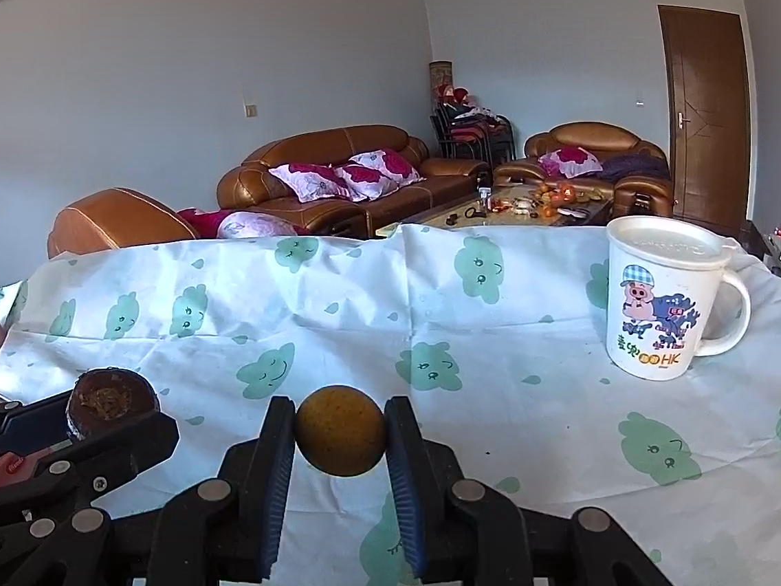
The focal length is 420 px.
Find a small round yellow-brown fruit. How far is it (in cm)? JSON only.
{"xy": [339, 430], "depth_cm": 10.8}
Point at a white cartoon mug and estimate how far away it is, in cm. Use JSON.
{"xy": [665, 298], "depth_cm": 20.7}
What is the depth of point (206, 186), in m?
2.70
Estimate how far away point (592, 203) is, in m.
1.92
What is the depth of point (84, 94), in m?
1.97
